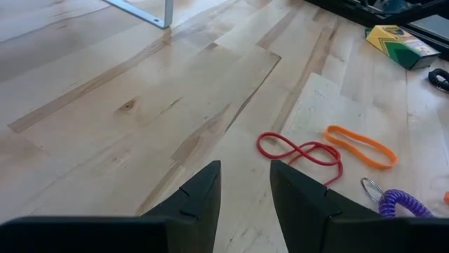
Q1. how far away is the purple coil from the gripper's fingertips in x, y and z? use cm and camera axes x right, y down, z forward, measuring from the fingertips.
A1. [12.8, 3.7, 7.5]

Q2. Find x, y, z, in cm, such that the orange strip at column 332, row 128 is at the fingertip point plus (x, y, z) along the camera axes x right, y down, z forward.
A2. [10.2, -1.9, 12.9]

